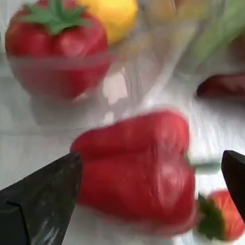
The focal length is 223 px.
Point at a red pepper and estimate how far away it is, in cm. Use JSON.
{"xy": [139, 169], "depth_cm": 11.1}
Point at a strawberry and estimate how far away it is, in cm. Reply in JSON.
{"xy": [221, 214], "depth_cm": 13.9}
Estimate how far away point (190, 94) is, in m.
0.222
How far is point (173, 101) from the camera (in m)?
0.216
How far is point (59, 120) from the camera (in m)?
0.189
